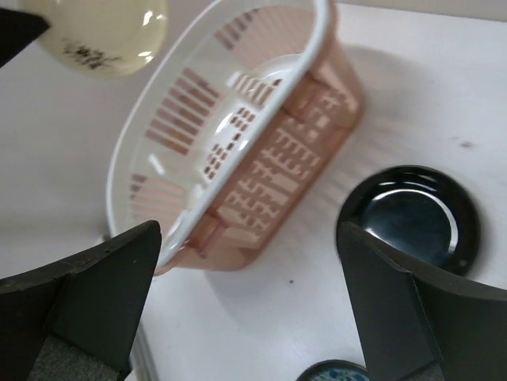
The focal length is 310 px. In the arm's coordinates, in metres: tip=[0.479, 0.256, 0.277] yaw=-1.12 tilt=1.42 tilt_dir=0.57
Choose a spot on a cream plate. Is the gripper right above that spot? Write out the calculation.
Cream plate: pixel (103, 39)
Where the gripper would land: (405, 299)
Offset right in the picture ≈ -0.191 m
Offset up in the picture ≈ 0.261 m
Picture right, in the arm's axes = (cos(yaw), sin(yaw)) = (cos(-1.12), sin(-1.12)) = (0.436, -0.900)
Picture up, in the arm's axes = (-sin(yaw), cos(yaw)) = (0.900, 0.436)
Move = offset right × picture right + offset up × picture up = -0.191 × (0.436, -0.900) + 0.261 × (0.900, 0.436) = (0.152, 0.286) m
Goal = tip + move = (0.479, 0.256) + (0.152, 0.286) = (0.631, 0.542) m
Distance to move = √(0.152² + 0.286²) = 0.324 m
Lined up (within 0.02 m)? 0.324 ≥ 0.02, so no
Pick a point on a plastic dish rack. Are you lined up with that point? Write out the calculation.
Plastic dish rack: pixel (252, 102)
Where the gripper would land: (405, 299)
Offset right in the picture ≈ -0.178 m
Offset up in the picture ≈ 0.345 m
Picture right, in the arm's axes = (cos(yaw), sin(yaw)) = (cos(-1.12), sin(-1.12)) = (0.436, -0.900)
Picture up, in the arm's axes = (-sin(yaw), cos(yaw)) = (0.900, 0.436)
Move = offset right × picture right + offset up × picture up = -0.178 × (0.436, -0.900) + 0.345 × (0.900, 0.436) = (0.233, 0.311) m
Goal = tip + move = (0.479, 0.256) + (0.233, 0.311) = (0.712, 0.567) m
Distance to move = √(0.233² + 0.311²) = 0.389 m
Lined up (within 0.02 m)? 0.389 ≥ 0.02, so no
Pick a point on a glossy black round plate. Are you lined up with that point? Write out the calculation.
Glossy black round plate: pixel (331, 369)
Where the gripper would land: (405, 299)
Offset right in the picture ≈ -0.090 m
Offset up in the picture ≈ -0.065 m
Picture right, in the arm's axes = (cos(yaw), sin(yaw)) = (cos(-1.12), sin(-1.12)) = (0.436, -0.900)
Picture up, in the arm's axes = (-sin(yaw), cos(yaw)) = (0.900, 0.436)
Move = offset right × picture right + offset up × picture up = -0.090 × (0.436, -0.900) + (-0.065) × (0.900, 0.436) = (-0.098, 0.053) m
Goal = tip + move = (0.479, 0.256) + (-0.098, 0.053) = (0.381, 0.309) m
Distance to move = √((-0.098)² + 0.053²) = 0.111 m
Lined up (within 0.02 m)? 0.111 ≥ 0.02, so no
